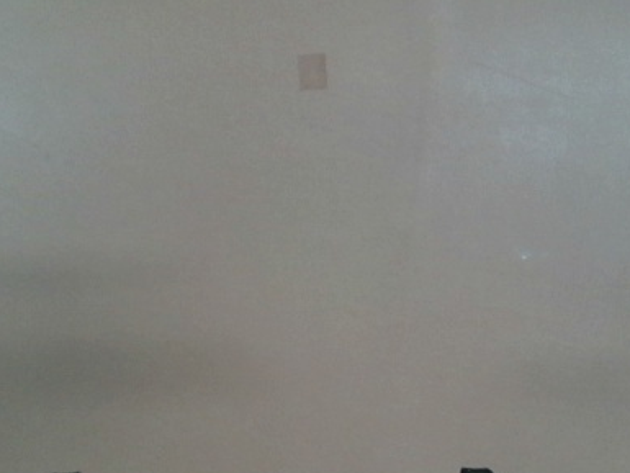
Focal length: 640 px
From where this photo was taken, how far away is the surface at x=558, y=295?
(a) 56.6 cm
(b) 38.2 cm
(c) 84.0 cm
a
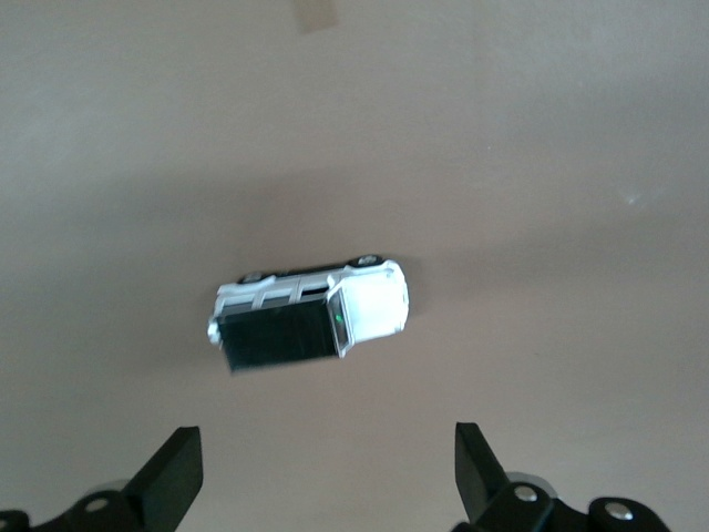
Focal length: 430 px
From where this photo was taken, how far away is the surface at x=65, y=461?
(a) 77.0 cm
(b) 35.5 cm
b
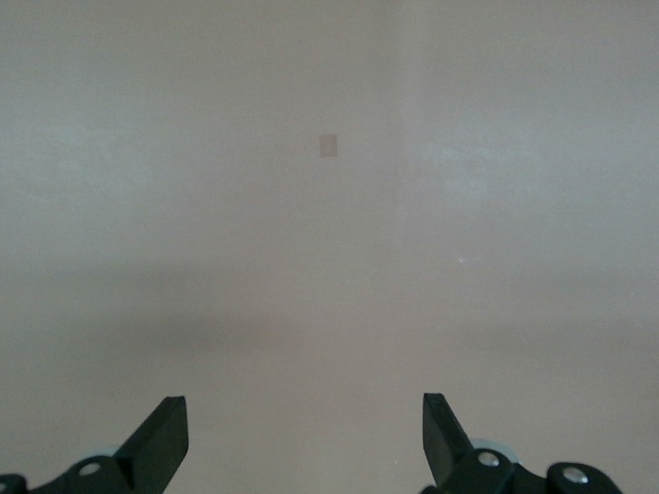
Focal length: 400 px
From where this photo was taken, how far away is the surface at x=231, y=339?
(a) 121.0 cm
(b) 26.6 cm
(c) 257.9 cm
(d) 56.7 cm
d
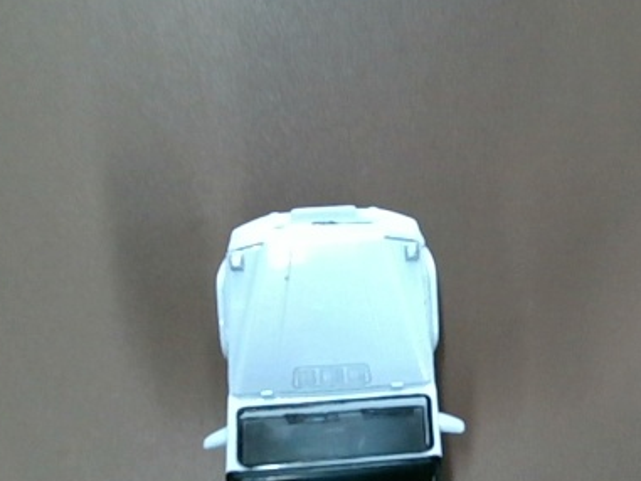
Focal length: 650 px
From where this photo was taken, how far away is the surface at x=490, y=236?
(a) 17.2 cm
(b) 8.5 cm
a
